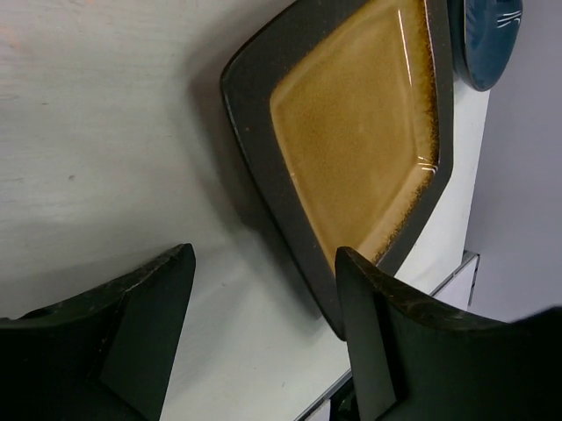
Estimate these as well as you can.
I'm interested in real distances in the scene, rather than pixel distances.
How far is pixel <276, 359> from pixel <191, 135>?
Estimated: 14.9 cm.
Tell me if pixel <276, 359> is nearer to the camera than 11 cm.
no
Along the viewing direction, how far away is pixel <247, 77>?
The camera is 12.9 cm from pixel <247, 77>.
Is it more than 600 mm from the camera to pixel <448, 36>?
no
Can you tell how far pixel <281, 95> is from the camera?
Maybe 15.9 cm.
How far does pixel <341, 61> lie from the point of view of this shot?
Depth: 19.0 cm.
